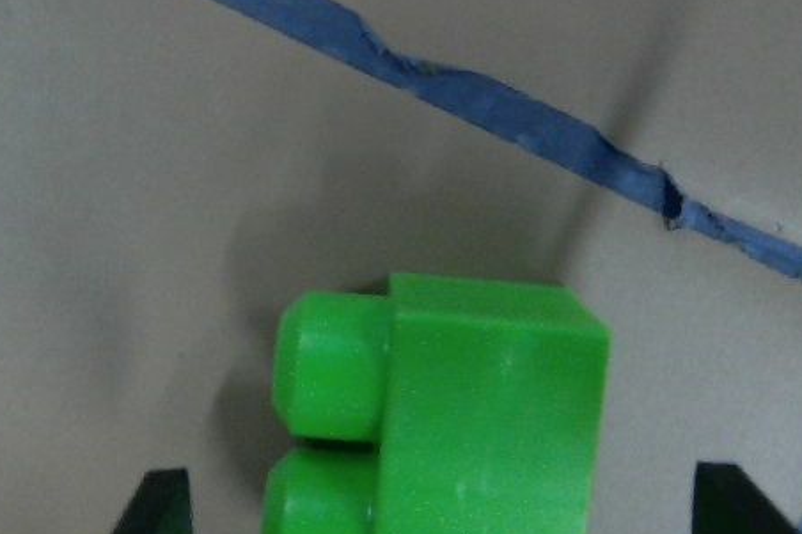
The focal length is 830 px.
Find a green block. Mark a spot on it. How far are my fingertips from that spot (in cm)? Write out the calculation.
Where the fingertips would meet: at (436, 485), depth ≈ 16.0 cm
Green block: at (456, 387), depth ≈ 14.0 cm
Forward = object depth - fingertip depth = 14.0 - 16.0 = -2.0 cm
Right of the fingertips ≈ 0.2 cm
Down from the fingertips ≈ -2.4 cm
Distance = sqrt(forward^2 + right^2 + down^2) = sqrt((-2.0)^2 + 0.2^2 + (-2.4)^2) = 3.1 cm
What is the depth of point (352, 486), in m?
0.150
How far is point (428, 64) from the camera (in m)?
0.167
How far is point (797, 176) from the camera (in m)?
0.171
